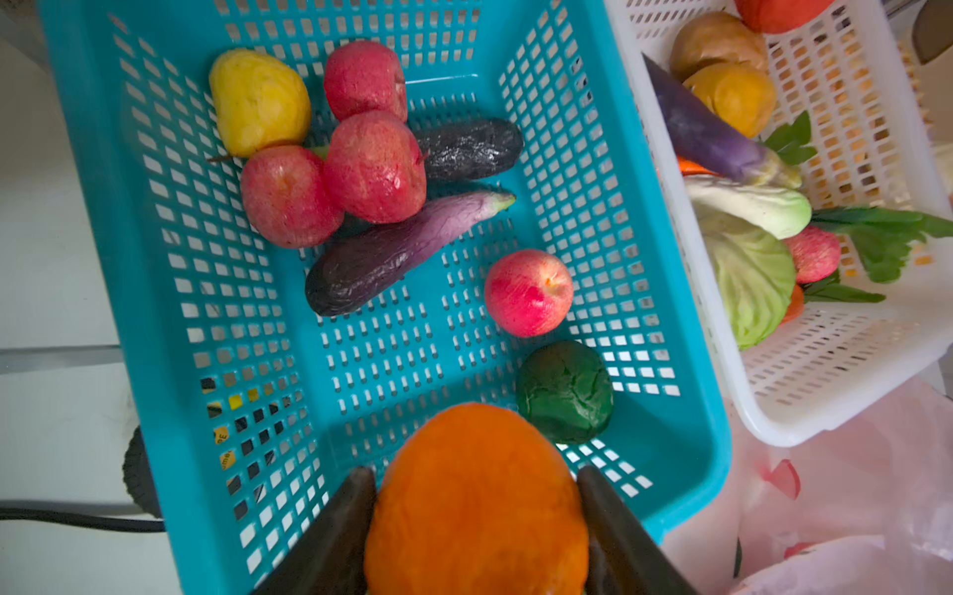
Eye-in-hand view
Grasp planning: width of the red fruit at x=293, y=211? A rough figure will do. about 5cm
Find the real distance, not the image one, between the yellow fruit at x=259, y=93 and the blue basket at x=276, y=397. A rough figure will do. about 16cm
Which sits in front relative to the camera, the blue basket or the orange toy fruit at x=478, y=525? the orange toy fruit
